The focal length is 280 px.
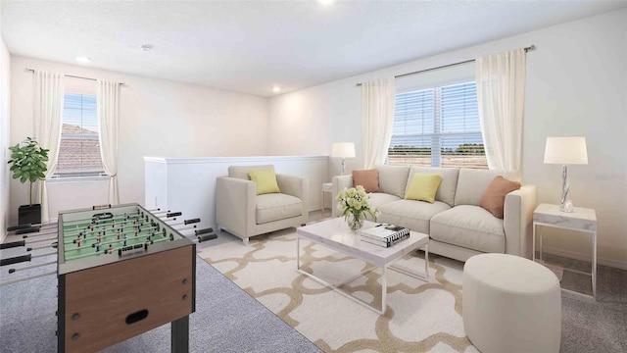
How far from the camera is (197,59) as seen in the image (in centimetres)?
392

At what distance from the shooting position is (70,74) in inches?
164

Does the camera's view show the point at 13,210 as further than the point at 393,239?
Yes

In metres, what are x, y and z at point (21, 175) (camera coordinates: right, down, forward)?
(-3.63, -0.02, 3.50)

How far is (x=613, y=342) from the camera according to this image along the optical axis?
5.34ft

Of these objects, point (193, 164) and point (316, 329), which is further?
point (193, 164)

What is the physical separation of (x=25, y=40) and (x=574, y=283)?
6.13 m

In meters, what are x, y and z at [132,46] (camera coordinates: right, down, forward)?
(-2.22, -1.59, 3.45)

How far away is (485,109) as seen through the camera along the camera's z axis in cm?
338

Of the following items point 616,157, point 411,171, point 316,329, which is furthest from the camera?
point 411,171

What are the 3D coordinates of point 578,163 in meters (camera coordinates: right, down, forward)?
(2.22, -0.11, 2.35)

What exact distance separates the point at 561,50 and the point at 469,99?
96cm

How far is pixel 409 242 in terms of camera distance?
217cm

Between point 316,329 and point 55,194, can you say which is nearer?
point 316,329

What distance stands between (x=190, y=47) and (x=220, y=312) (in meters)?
3.10

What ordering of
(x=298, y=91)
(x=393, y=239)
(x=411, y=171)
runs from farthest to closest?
1. (x=298, y=91)
2. (x=411, y=171)
3. (x=393, y=239)

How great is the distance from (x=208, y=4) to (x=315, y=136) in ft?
10.7

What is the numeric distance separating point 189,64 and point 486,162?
4.29m

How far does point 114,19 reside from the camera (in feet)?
9.00

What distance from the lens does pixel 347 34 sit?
10.3ft

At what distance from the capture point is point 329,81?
204 inches

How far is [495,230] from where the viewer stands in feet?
7.89

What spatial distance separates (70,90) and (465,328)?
18.5 feet
